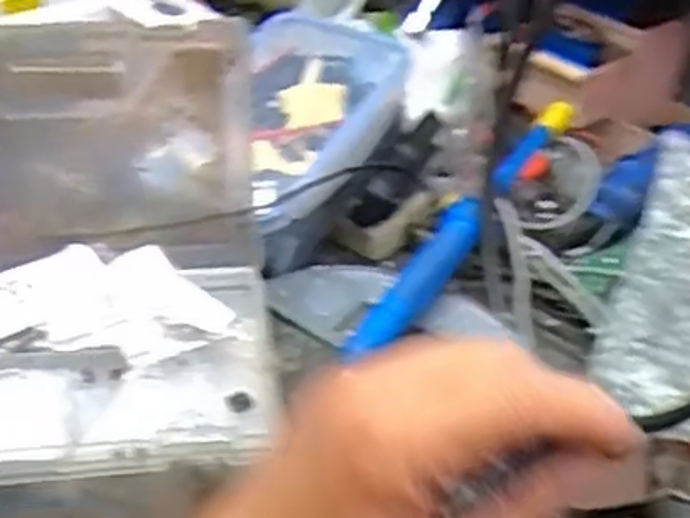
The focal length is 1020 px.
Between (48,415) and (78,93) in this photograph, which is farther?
(78,93)

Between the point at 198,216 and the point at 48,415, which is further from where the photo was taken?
the point at 198,216

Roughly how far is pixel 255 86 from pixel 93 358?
0.312 meters

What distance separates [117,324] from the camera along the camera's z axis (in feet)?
1.934

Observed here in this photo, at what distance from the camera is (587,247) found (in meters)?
0.763

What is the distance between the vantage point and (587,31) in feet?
2.946

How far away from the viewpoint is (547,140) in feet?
2.768

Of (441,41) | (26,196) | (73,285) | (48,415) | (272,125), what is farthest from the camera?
(441,41)

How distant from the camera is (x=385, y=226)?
77.3cm

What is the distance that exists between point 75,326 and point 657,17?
576mm

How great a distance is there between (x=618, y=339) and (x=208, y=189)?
0.282 m

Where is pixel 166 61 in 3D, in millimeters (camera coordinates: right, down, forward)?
(-114, -126, 649)

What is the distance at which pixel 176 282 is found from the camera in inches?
24.62

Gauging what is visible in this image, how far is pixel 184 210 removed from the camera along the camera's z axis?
68.3 cm

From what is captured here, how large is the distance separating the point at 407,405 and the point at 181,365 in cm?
30.6

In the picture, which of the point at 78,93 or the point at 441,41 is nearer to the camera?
the point at 78,93

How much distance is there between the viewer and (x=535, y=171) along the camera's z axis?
0.818 meters

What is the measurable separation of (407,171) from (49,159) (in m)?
0.255

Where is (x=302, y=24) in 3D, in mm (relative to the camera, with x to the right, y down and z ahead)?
(-33, -184, 801)

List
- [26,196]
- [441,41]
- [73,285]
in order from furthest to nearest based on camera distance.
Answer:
[441,41] → [26,196] → [73,285]

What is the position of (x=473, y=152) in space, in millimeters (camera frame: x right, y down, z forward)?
(108, -90, 866)

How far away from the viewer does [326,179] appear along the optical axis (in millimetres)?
719

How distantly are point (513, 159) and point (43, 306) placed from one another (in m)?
0.405
